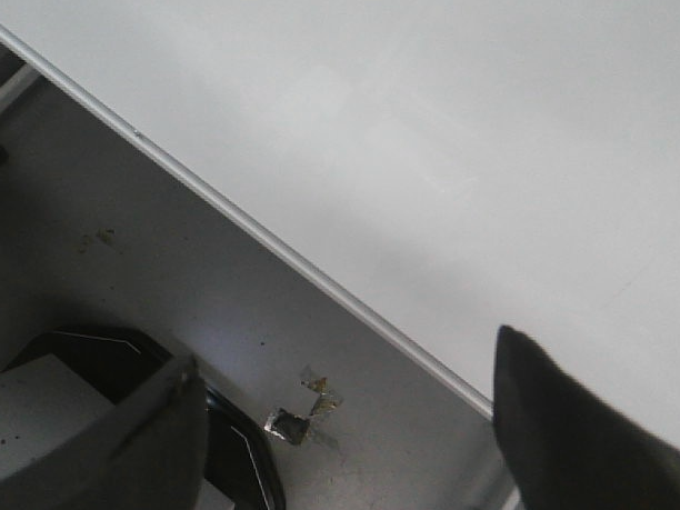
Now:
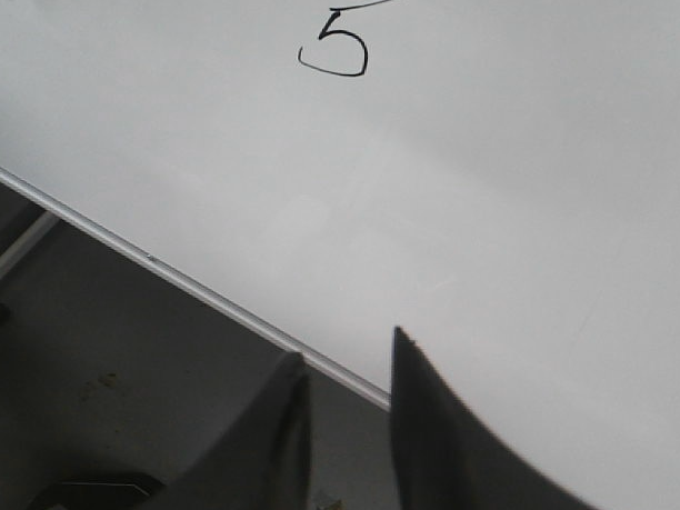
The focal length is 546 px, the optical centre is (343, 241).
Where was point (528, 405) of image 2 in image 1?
hidden
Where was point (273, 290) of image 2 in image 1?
[271, 191]
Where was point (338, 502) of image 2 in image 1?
[322, 379]
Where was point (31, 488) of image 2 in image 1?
[27, 330]
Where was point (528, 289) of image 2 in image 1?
[564, 239]
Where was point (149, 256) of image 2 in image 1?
[135, 131]
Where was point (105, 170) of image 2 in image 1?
[84, 21]
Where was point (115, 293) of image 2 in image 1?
[114, 148]
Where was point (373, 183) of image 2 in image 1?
[401, 87]
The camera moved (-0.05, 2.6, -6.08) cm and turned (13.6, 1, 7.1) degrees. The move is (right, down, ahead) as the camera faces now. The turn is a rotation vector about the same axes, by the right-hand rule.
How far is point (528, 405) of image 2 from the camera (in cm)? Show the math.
Match in image 1: hidden, so can't triangulate
Depth ≈ 41.5 cm
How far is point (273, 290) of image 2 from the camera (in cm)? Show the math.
Match in image 1: (271, 191)
Lens distortion: small
Corrected for the turn = (271, 191) rotated by (-13.6, -1, -7.1) degrees = (263, 331)
Shift in y = 331 − 290 = 41 px
Pixels from centre = 331 − 241 = 90 px
Depth = (focal length × move down − pixels from centre × move ahead) / shift = (546 × 2.6 − 90 × (-6.08)) / 41 = (1419.6 − (-547.2)) / 41 = 1966.8 / 41 = 48.0 cm
